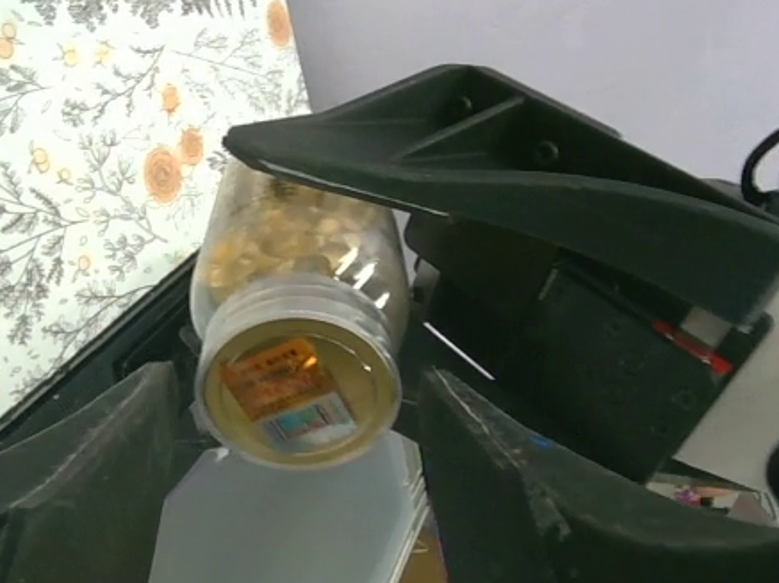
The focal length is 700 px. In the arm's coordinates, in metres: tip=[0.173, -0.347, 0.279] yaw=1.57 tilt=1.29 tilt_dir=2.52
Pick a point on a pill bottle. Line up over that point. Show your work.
Pill bottle: pixel (300, 284)
Spot straight below the gripper: (296, 383)
Gap right in the image ≈ -0.015 m
Gap up in the image ≈ 0.021 m
Image right, in the arm's axes = (cos(yaw), sin(yaw)) = (cos(1.57), sin(1.57)) = (0.001, 1.000)
Image up, in the arm's axes = (-sin(yaw), cos(yaw)) = (-1.000, 0.001)
Move = gap right · image right + gap up · image up = -0.015 · (0.001, 1.000) + 0.021 · (-1.000, 0.001) = (-0.021, -0.015) m
New position = tip + move = (0.173, -0.347) + (-0.021, -0.015) = (0.152, -0.362) m
Distance to move = √((-0.021)² + (-0.015)²) = 0.026 m
Lined up before the move (within 0.02 m)? 0.026 ≥ 0.02, so no
